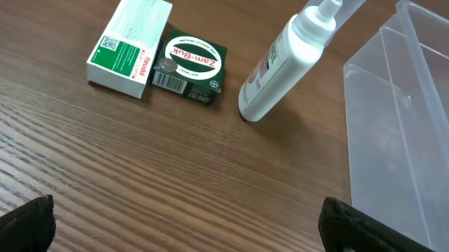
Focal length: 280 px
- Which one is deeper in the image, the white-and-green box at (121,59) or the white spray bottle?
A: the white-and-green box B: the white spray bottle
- A
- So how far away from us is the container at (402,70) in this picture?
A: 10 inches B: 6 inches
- A
